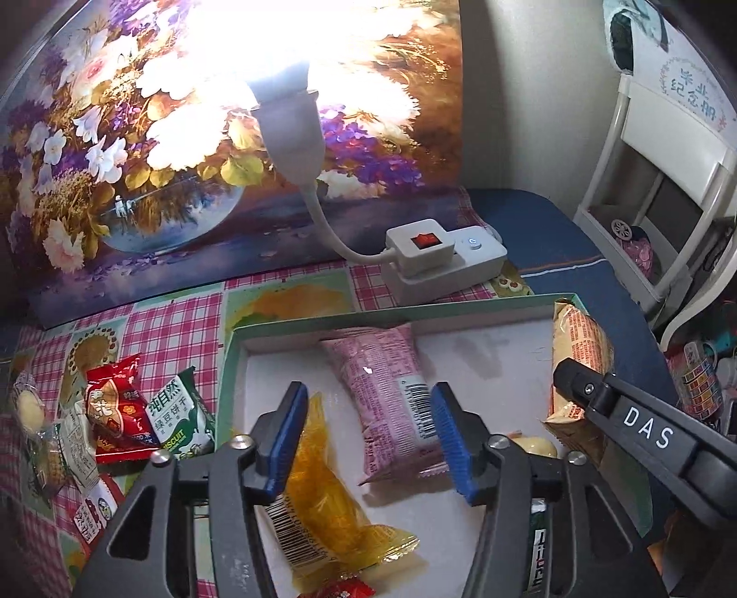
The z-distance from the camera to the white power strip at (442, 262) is 22 cm.
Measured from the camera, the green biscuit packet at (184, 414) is 15 cm away.
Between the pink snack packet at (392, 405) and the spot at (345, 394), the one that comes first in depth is the pink snack packet at (392, 405).
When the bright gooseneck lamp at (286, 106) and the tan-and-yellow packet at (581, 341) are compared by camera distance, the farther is the tan-and-yellow packet.
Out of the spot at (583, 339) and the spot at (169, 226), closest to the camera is the spot at (583, 339).
